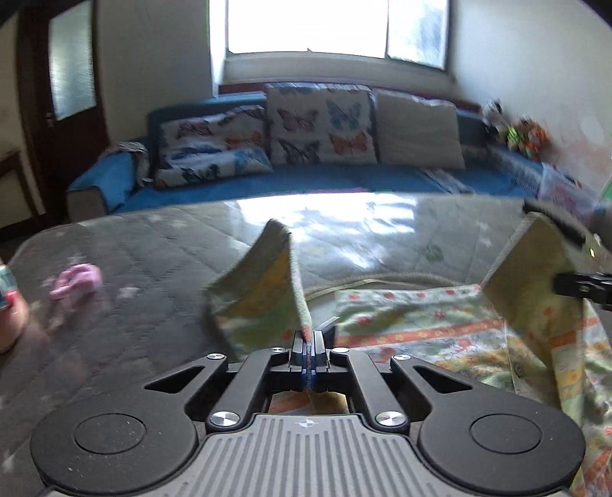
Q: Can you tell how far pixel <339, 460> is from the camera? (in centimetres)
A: I'd estimate 5 cm.
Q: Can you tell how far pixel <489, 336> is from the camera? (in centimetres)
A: Around 22 cm.
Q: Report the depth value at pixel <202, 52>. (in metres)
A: Around 1.26 m.
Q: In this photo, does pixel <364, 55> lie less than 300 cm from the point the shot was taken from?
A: yep
